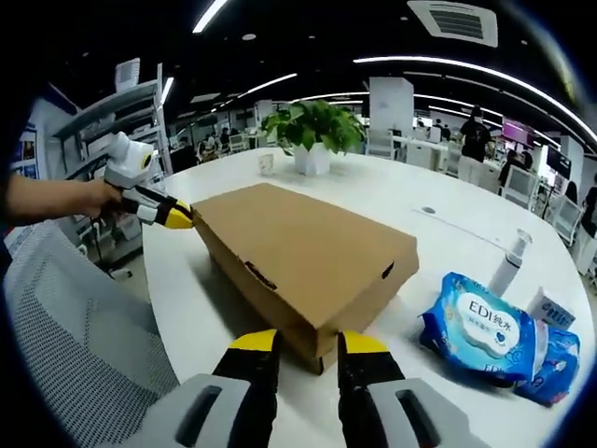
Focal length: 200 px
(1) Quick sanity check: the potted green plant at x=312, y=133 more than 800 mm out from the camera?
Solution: no
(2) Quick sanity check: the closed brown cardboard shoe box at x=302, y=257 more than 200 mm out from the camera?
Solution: no
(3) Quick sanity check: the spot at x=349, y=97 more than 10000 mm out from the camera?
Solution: no
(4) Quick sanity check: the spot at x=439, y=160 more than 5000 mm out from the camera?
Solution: no
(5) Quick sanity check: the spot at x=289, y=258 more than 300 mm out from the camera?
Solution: no
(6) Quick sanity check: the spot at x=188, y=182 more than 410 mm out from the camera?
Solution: yes
